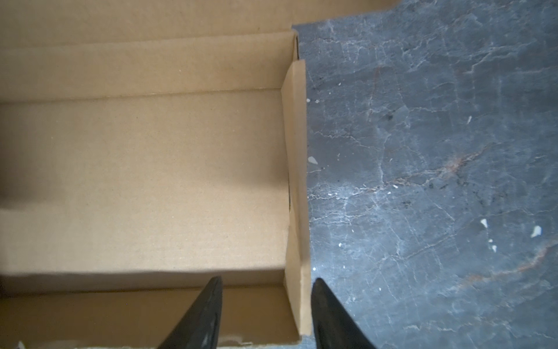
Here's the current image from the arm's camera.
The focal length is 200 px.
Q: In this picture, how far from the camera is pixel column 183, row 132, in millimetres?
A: 161
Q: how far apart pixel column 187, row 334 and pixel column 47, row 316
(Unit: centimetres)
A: 17.4
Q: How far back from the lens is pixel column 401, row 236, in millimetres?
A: 174
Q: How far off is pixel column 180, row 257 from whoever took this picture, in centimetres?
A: 17.0
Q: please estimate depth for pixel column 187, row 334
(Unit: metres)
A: 0.061
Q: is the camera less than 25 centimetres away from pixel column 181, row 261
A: yes
